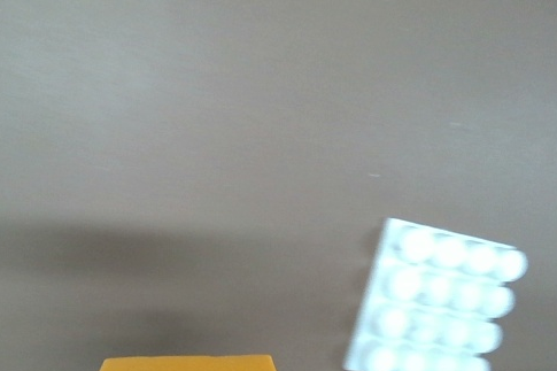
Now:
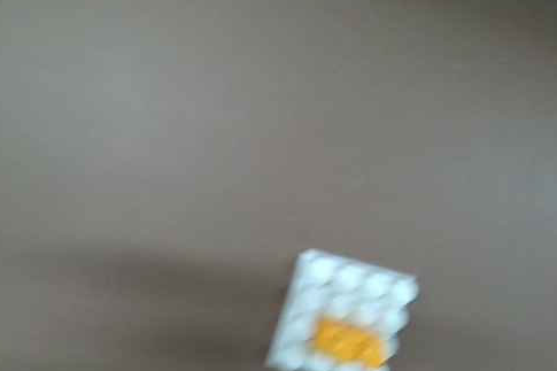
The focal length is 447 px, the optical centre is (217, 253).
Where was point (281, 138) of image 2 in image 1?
[366, 63]
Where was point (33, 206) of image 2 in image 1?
[15, 175]
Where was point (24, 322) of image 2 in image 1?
[13, 349]
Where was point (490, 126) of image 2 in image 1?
out of view
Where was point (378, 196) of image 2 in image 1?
[480, 143]
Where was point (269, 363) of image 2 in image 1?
[346, 369]
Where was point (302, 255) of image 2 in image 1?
[386, 226]
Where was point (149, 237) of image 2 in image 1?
[190, 212]
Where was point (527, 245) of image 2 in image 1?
out of view
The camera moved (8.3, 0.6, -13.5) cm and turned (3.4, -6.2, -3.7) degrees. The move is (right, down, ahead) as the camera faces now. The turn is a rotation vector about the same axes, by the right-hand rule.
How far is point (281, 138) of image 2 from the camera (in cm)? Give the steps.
In image 1: (366, 63)
Lens distortion: small
With the camera's turn undone = (366, 63) rotated by (-3.4, 6.2, 3.7) degrees = (429, 98)
Parallax in x = 429 − 281 = 148 px
Pixels from centre = 429 − 217 = 212 px
Depth = (focal length × move right − pixels from centre × move ahead) / parallax = (447 × 8.3 − 212 × (-13.5)) / 148 = (3710.1 − (-2862)) / 148 = 6572.1 / 148 = 44.4 cm
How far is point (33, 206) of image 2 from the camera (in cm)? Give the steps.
In image 1: (15, 175)
Lens distortion: small
With the camera's turn undone = (15, 175) rotated by (-3.4, 6.2, 3.7) degrees = (76, 194)
Parallax in x = 76 − 33 = 43 px
Pixels from centre = 76 − 217 = -141 px
Depth = (focal length × move right − pixels from centre × move ahead) / parallax = (447 × 8.3 − (-141) × (-13.5)) / 43 = (3710.1 − 1903.5) / 43 = 1806.6 / 43 = 42.0 cm
